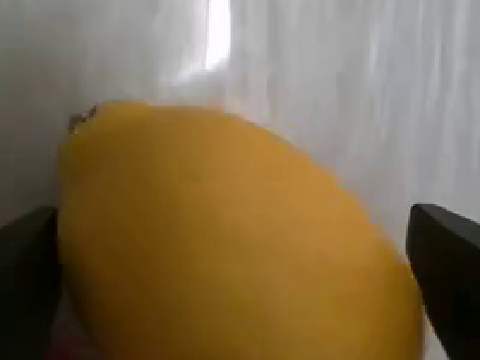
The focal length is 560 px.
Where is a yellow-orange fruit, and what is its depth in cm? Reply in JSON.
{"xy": [232, 280], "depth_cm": 8.0}
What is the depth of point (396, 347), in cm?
8.5
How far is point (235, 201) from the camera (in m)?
0.08
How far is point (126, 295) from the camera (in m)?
0.08
